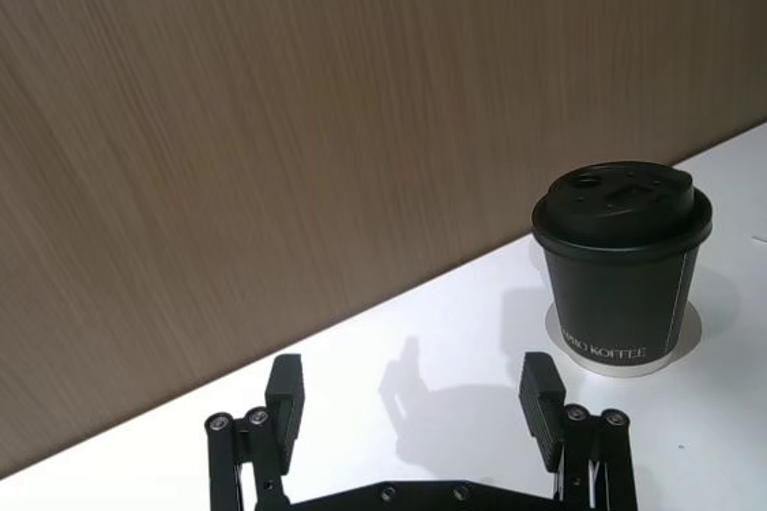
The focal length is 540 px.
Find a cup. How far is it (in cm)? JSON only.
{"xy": [620, 226], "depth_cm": 25.4}
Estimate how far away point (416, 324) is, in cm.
38.8
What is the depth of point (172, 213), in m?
0.331
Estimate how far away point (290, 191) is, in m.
0.361
